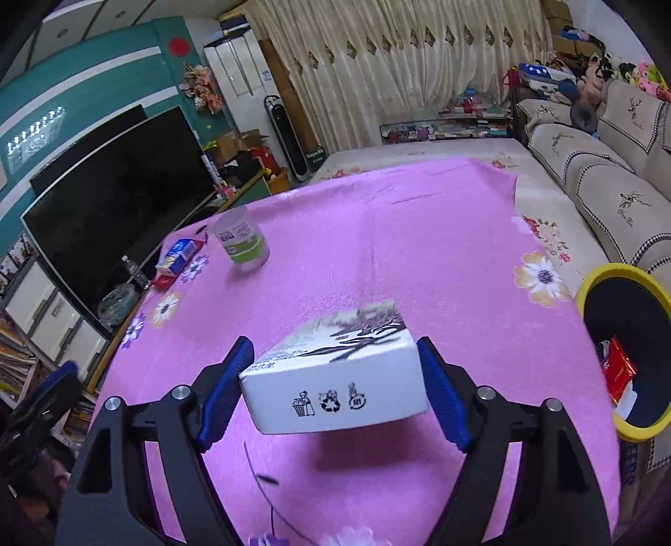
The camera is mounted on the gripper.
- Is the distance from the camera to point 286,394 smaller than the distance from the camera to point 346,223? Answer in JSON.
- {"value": true}
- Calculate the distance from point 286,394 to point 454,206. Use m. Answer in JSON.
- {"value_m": 0.28}
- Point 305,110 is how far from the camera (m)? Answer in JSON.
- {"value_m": 2.38}
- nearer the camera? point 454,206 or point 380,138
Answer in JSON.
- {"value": "point 454,206"}
